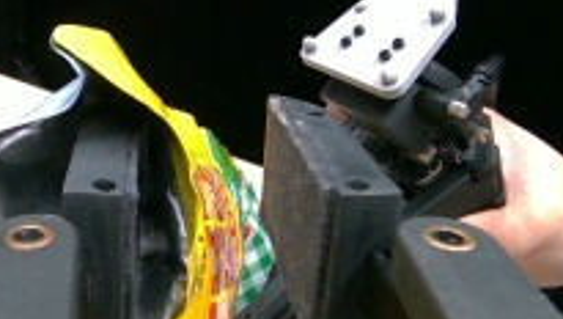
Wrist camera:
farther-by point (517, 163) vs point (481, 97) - 45 millimeters
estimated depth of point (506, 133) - 304 millimeters
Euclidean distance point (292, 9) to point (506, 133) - 694 millimeters
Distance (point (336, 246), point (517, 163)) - 231 millimeters
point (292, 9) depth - 955 millimeters
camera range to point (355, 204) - 84 millimeters
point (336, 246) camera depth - 86 millimeters
